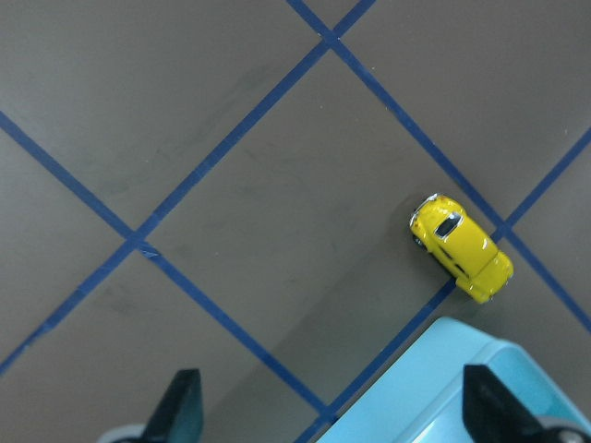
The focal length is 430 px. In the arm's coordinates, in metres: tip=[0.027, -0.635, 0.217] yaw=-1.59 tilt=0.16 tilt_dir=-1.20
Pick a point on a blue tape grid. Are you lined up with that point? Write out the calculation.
Blue tape grid: at (134, 242)
Where the gripper would land: (273, 275)
Error right in the picture ≈ -0.118 m
Error up in the picture ≈ 0.034 m
Picture right, in the arm's axes = (cos(yaw), sin(yaw)) = (cos(-1.59), sin(-1.59)) = (-0.019, -1.000)
Picture up, in the arm's axes = (-sin(yaw), cos(yaw)) = (1.000, -0.019)
Move = error right × picture right + error up × picture up = -0.118 × (-0.019, -1.000) + 0.034 × (1.000, -0.019) = (0.036, 0.117) m
Target = tip + move = (0.027, -0.635) + (0.036, 0.117) = (0.063, -0.518) m
Length of the move = √(0.036² + 0.117²) = 0.122 m
Lined up (within 0.02 m)? 0.122 ≥ 0.02, so no
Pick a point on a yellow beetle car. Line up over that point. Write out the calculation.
Yellow beetle car: at (441, 226)
Where the gripper would land: (273, 275)
Error right in the picture ≈ 0.140 m
Error up in the picture ≈ 0.041 m
Picture right, in the arm's axes = (cos(yaw), sin(yaw)) = (cos(-1.59), sin(-1.59)) = (-0.019, -1.000)
Picture up, in the arm's axes = (-sin(yaw), cos(yaw)) = (1.000, -0.019)
Move = error right × picture right + error up × picture up = 0.140 × (-0.019, -1.000) + 0.041 × (1.000, -0.019) = (0.038, -0.141) m
Target = tip + move = (0.027, -0.635) + (0.038, -0.141) = (0.065, -0.776) m
Length of the move = √(0.038² + (-0.141)²) = 0.146 m
Lined up before moving (within 0.02 m)? 0.146 ≥ 0.02, so no
